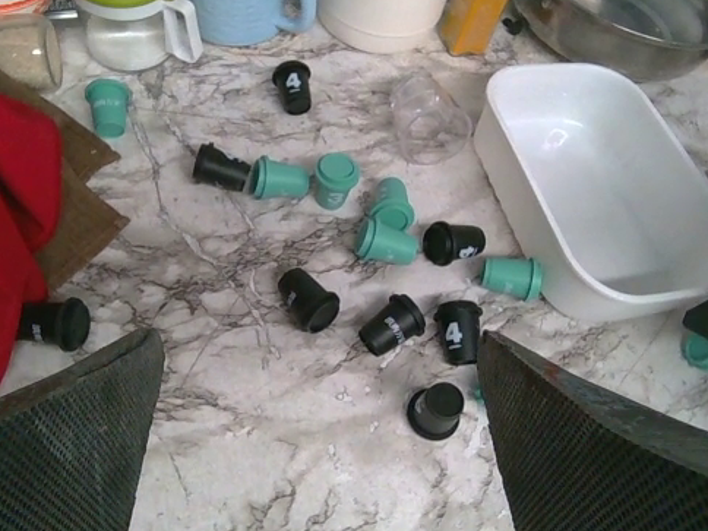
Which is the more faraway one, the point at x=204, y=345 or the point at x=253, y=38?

the point at x=253, y=38

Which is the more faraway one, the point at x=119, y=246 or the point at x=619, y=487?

the point at x=119, y=246

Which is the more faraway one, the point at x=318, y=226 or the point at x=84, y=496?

the point at x=318, y=226

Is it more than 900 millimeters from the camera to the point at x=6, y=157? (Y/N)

N

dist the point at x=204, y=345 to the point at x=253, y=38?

approx. 321 millimeters

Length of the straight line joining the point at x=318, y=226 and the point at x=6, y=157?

approx. 231 millimeters

